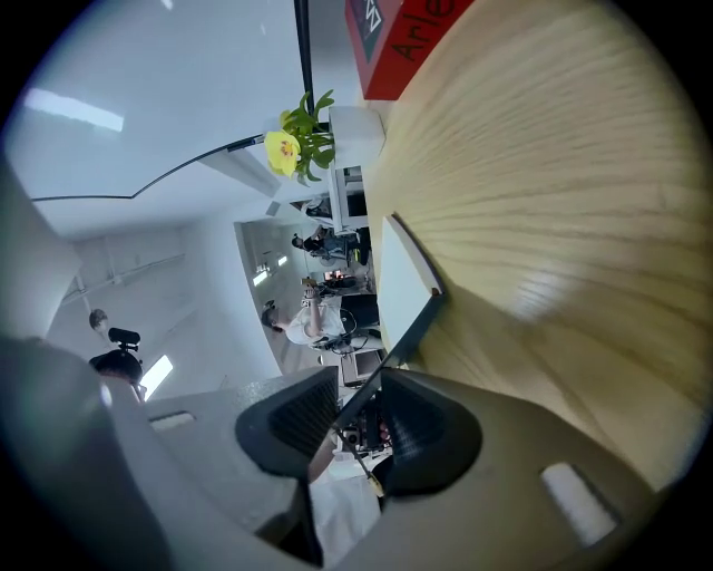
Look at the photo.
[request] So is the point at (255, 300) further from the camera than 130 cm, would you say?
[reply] yes
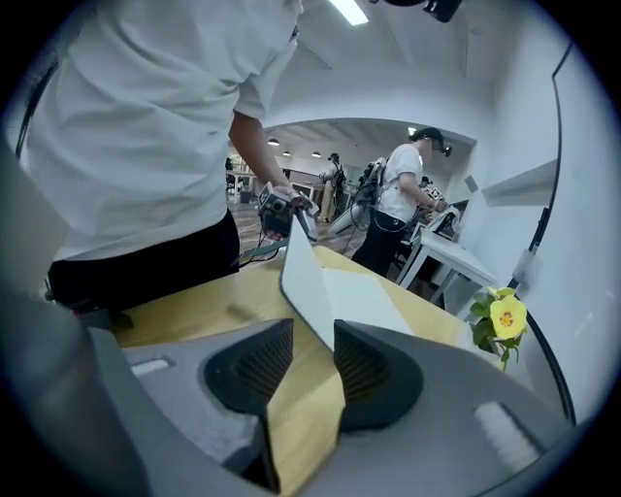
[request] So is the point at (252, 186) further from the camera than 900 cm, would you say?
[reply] no
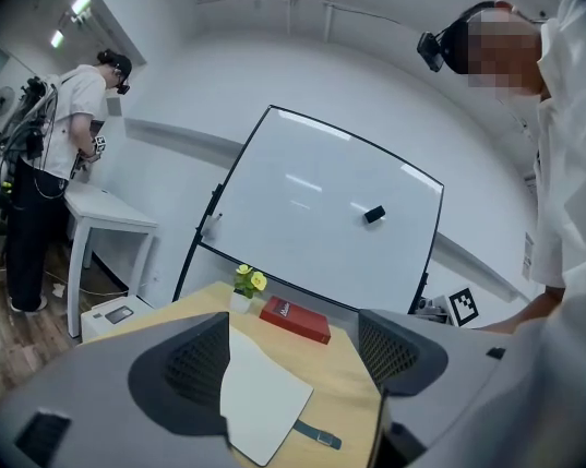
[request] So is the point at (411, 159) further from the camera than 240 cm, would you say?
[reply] no
